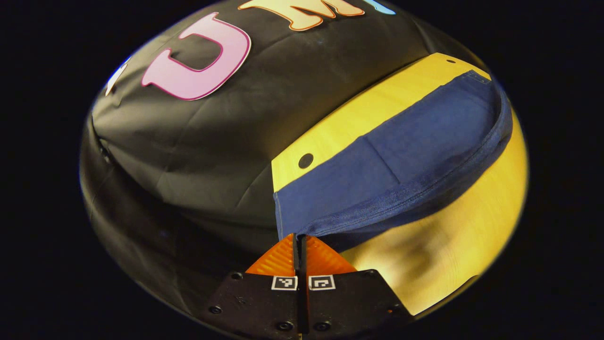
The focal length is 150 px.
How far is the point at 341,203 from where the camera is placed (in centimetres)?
29.5

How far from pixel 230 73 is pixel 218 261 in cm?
74.1

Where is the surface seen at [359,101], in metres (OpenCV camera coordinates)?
(0.192, -0.269, 0.429)

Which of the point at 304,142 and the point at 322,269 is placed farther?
the point at 304,142

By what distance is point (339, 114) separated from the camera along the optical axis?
46.2 cm

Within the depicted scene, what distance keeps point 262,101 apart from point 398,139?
373 millimetres

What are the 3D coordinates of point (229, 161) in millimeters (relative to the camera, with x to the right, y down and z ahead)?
(-269, -45, 508)

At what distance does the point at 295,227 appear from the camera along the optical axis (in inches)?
13.27

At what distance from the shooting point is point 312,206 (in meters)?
0.34

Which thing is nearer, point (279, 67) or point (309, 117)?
point (279, 67)

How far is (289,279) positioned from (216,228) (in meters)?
0.69

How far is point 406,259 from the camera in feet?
0.51

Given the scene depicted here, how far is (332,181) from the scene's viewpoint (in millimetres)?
342

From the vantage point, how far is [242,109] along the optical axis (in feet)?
1.24

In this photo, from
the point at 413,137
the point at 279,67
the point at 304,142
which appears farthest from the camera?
the point at 304,142

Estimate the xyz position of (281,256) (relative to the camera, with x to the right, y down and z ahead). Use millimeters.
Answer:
(-15, 69, 93)

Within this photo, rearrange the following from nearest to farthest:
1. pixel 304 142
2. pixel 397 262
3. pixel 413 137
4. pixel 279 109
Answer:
pixel 397 262
pixel 413 137
pixel 279 109
pixel 304 142

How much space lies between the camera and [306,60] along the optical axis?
0.31m

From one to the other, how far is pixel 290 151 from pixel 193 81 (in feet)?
1.38

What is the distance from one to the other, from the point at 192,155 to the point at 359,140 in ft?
1.75

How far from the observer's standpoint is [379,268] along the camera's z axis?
0.17m

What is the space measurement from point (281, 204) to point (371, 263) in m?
0.29
